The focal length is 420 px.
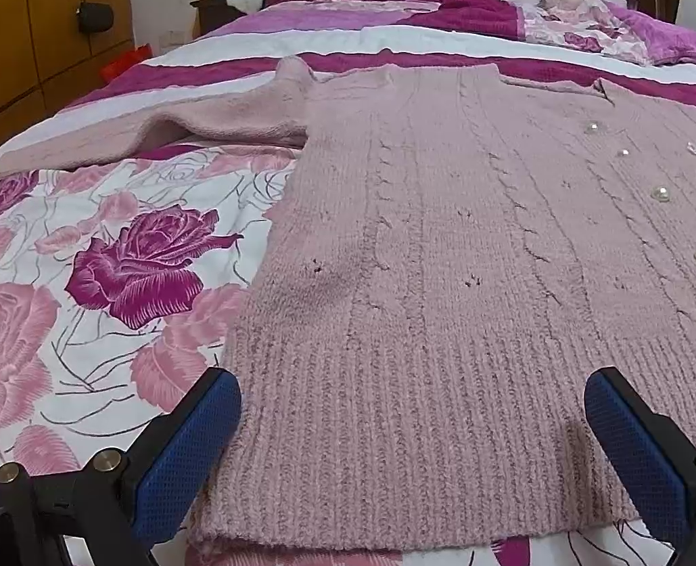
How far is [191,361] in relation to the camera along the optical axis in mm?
151

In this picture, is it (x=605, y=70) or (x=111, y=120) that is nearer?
(x=111, y=120)

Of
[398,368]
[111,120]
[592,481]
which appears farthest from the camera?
[111,120]

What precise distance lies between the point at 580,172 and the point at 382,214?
14.6cm

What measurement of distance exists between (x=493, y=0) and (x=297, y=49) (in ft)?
2.672

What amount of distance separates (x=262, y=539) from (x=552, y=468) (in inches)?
3.42

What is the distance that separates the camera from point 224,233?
212 millimetres

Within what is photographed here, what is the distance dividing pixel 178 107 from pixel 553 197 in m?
0.293

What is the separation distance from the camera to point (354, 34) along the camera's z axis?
2.305 feet

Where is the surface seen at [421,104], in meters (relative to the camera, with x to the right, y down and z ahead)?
(0.061, -0.154, 0.331)

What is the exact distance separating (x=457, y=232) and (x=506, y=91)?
28.1 cm

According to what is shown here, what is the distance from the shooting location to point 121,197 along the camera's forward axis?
24.8cm

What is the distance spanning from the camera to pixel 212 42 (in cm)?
75.2

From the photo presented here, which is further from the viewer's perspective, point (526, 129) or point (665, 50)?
point (665, 50)

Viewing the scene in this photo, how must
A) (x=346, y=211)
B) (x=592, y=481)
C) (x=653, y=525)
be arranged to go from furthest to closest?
(x=346, y=211)
(x=592, y=481)
(x=653, y=525)

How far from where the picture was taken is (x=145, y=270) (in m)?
0.192

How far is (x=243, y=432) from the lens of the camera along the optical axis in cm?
12.0

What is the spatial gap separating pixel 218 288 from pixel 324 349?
6.5cm

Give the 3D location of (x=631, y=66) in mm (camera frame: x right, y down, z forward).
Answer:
(514, -400, 560)

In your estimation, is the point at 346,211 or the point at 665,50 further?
the point at 665,50

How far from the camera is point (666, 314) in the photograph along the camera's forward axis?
0.464 ft

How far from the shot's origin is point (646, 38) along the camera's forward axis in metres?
0.597

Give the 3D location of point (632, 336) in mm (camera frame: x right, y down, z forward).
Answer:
(112, 24, 136)
